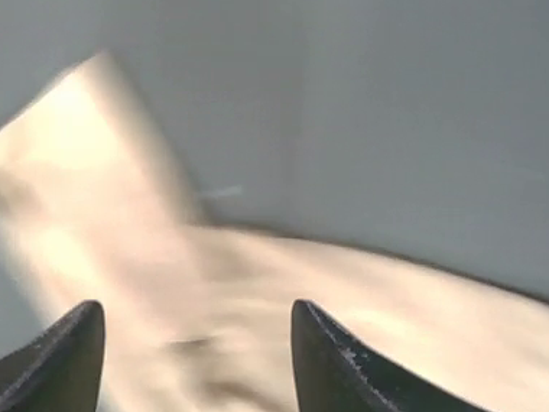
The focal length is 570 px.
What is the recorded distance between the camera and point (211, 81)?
328mm

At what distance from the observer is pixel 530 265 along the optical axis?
31.3 centimetres

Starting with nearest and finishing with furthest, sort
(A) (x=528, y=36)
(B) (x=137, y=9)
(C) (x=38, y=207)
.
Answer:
(A) (x=528, y=36) → (B) (x=137, y=9) → (C) (x=38, y=207)

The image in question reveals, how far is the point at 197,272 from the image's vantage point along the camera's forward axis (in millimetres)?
351

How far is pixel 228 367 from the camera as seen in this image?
35.8 cm

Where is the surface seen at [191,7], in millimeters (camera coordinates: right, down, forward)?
(-48, -112, 322)

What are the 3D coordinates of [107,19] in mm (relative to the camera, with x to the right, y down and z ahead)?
(-100, -111, 333)

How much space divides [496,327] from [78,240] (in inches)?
10.16

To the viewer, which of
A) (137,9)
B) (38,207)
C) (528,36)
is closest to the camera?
(528,36)

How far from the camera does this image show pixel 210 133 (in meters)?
0.334

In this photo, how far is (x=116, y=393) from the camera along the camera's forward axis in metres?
0.379

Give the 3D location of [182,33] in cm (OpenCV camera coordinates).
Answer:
(-5.3, -9.9, 32.6)

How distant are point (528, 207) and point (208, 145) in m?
0.176

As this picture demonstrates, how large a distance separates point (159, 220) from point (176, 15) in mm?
122

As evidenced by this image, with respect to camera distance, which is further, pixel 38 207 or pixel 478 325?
pixel 38 207

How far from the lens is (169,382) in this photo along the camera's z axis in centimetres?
36.9

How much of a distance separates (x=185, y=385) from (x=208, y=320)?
0.167ft

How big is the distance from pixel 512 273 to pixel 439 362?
64 millimetres

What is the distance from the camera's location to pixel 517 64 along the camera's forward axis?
0.975 feet

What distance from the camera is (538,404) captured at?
12.81 inches

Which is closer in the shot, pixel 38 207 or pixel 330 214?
pixel 330 214

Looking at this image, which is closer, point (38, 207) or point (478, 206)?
point (478, 206)

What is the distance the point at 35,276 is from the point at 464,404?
349 mm
